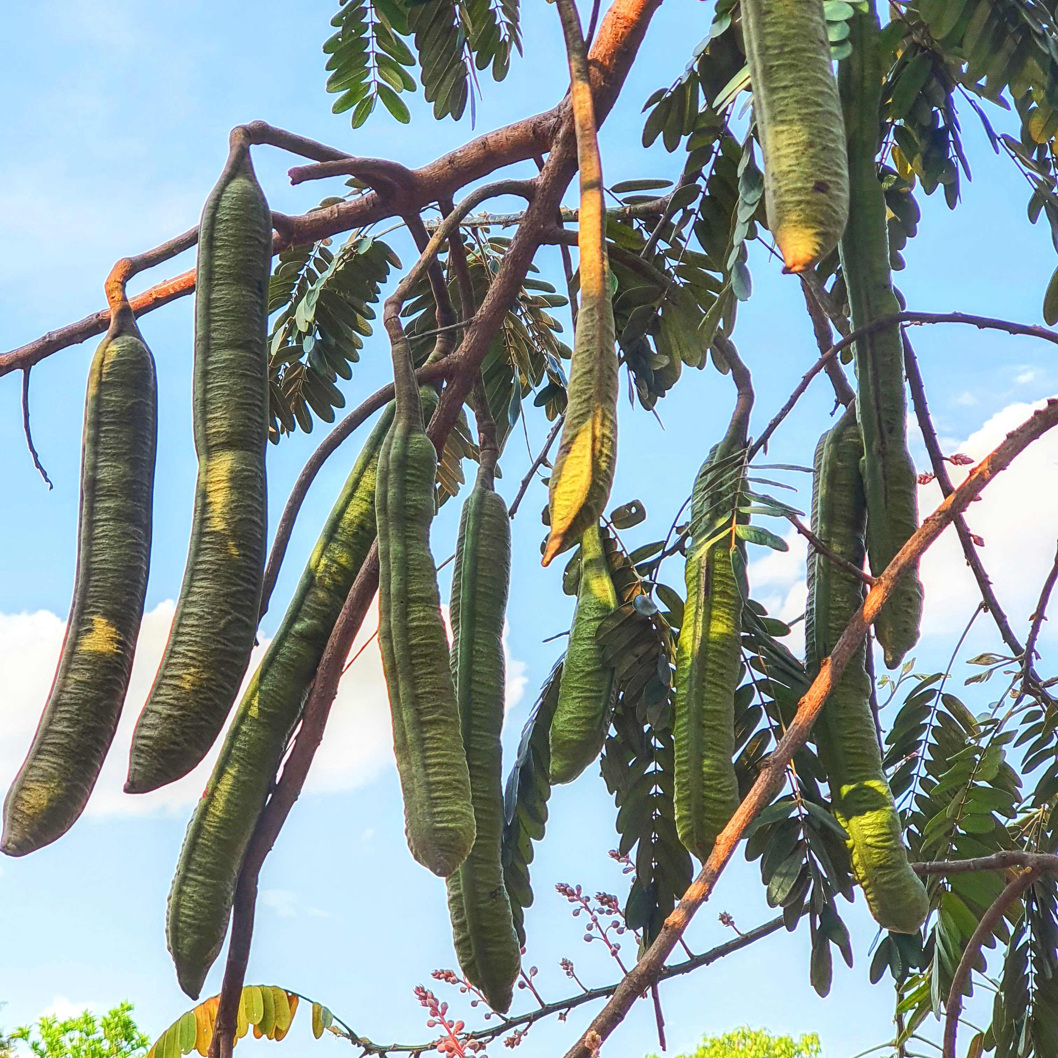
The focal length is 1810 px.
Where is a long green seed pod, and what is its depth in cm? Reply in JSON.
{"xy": [877, 345], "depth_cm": 122.4}
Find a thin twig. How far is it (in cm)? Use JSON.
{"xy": [949, 490], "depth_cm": 138.4}
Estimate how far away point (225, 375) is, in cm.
116.2
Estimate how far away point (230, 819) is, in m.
1.160
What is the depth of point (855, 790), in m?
1.258
